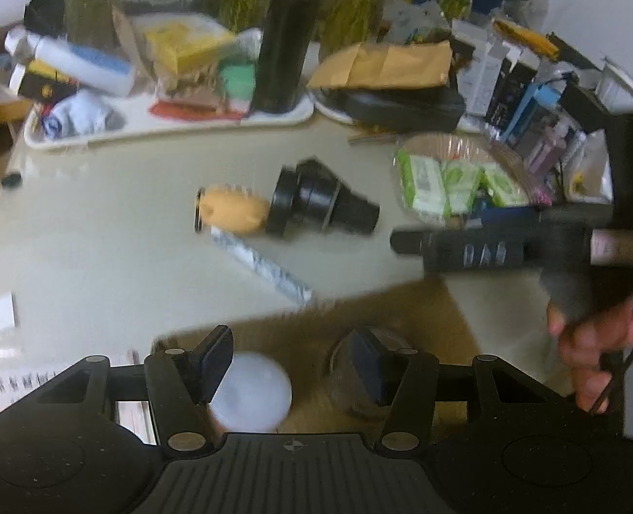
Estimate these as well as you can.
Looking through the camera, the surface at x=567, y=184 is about 55.3 cm away.
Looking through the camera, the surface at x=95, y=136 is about 37.2 cm away.
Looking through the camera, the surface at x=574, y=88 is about 55.1 cm away.
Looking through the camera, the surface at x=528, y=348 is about 36.6 cm away.
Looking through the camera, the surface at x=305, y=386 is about 28.3 cm away.
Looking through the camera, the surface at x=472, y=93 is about 61.0 cm away.
